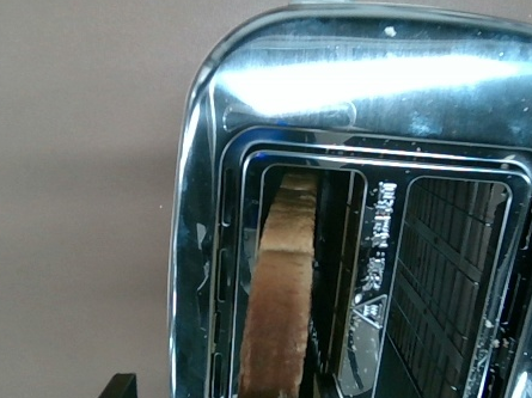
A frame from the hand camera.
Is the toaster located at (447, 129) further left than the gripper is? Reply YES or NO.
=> NO
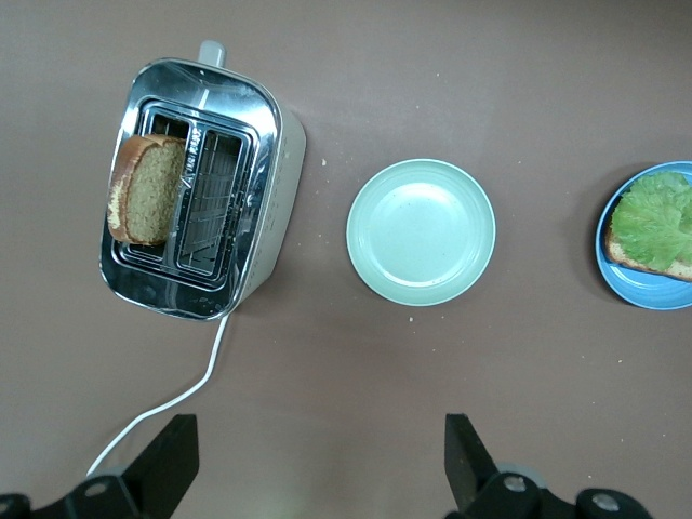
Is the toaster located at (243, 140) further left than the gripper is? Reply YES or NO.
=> YES
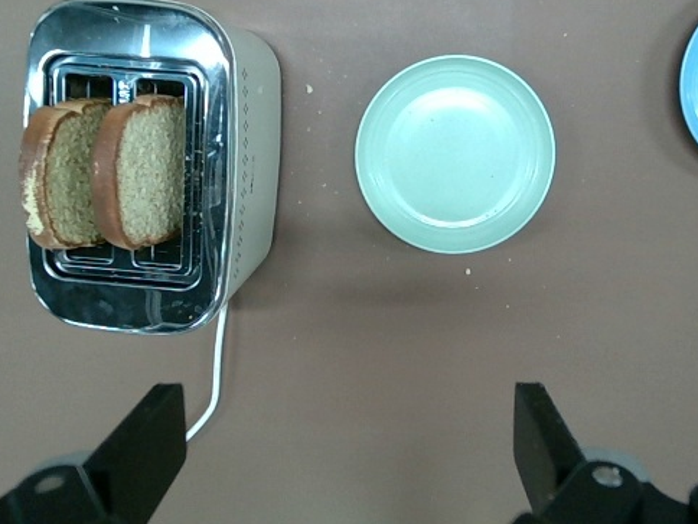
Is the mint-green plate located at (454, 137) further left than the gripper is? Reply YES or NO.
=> NO
